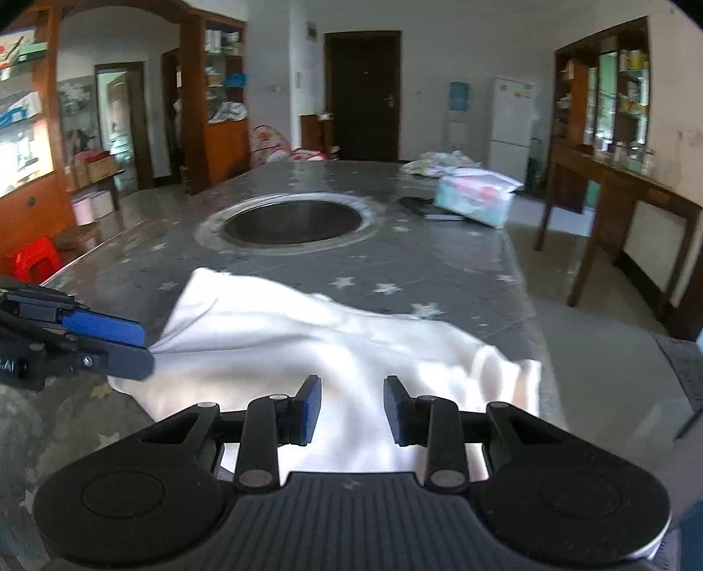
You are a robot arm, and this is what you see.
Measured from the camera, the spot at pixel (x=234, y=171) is 3.4 metres away.
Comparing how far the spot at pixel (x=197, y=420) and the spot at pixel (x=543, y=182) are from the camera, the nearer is the spot at pixel (x=197, y=420).
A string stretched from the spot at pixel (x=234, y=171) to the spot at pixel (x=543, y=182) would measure 3.8 metres.
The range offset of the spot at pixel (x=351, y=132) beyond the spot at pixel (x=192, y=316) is 3.9 metres.
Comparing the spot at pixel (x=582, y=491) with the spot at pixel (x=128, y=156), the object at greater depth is the spot at pixel (x=128, y=156).
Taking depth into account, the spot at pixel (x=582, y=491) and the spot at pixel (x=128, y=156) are 5.5 metres apart.
